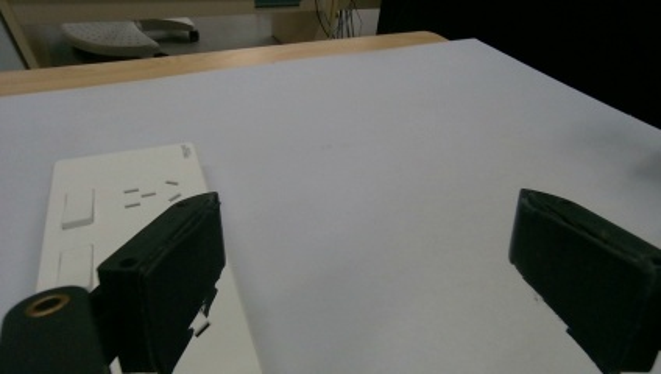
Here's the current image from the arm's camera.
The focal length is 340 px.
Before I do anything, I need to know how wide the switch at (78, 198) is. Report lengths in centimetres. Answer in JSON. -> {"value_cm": 1.5}
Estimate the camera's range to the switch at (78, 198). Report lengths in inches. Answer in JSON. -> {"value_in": 7.7}
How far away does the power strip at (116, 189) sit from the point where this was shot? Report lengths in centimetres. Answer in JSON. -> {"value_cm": 20.5}
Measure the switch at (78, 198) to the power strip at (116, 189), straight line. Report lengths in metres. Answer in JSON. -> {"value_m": 0.019}
